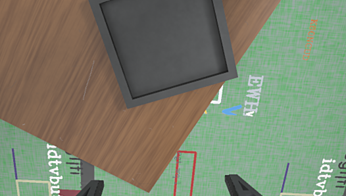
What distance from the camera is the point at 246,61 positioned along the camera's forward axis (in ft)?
0.891

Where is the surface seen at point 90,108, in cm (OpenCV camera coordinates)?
(-8.1, 1.1, 27.6)

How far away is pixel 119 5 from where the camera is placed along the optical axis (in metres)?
0.248

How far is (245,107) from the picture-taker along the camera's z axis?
0.934ft

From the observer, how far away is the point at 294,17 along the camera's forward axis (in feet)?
0.860

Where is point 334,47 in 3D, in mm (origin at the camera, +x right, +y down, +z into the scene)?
(149, -46, 271)

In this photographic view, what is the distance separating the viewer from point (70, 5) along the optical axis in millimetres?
249

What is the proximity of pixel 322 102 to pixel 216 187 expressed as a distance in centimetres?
13.9

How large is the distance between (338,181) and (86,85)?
0.286 metres

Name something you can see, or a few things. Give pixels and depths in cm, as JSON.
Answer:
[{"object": "tray", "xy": [166, 33], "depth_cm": 25.6}]

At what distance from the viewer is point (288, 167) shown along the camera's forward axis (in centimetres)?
30.6

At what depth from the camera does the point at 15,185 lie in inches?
11.81

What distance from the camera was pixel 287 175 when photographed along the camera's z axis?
0.309 meters

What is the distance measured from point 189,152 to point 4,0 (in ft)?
0.724
